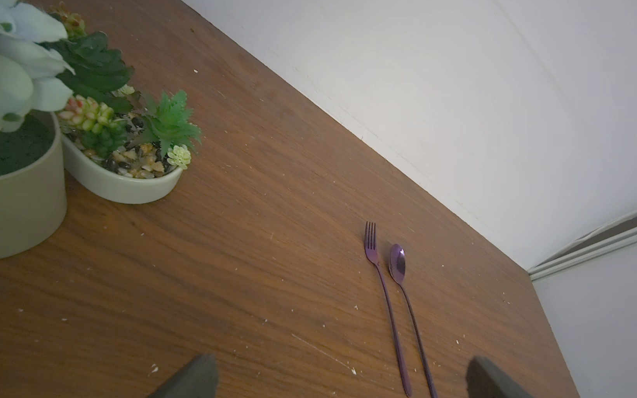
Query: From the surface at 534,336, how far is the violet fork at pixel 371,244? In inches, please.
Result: about 21.9 in
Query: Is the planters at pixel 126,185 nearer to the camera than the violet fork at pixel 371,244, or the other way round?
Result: the planters
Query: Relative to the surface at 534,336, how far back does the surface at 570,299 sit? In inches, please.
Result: about 4.1 in
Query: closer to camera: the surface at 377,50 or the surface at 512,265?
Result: the surface at 377,50
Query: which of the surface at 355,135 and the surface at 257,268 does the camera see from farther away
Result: the surface at 355,135
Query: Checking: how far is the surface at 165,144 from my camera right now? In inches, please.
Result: about 9.3 in
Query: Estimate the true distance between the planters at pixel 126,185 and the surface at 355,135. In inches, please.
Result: about 19.3 in
